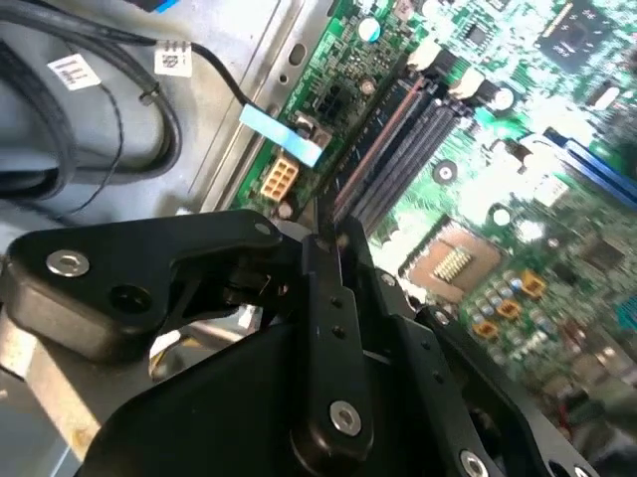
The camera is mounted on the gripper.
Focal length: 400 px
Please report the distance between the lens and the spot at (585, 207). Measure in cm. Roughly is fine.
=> 20 cm
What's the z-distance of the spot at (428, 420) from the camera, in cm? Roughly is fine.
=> 7 cm
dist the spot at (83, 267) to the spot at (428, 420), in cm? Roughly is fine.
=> 7 cm
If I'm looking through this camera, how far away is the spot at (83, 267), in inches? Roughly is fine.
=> 3 in
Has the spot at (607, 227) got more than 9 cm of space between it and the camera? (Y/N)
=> Y
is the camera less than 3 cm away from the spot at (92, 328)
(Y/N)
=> N
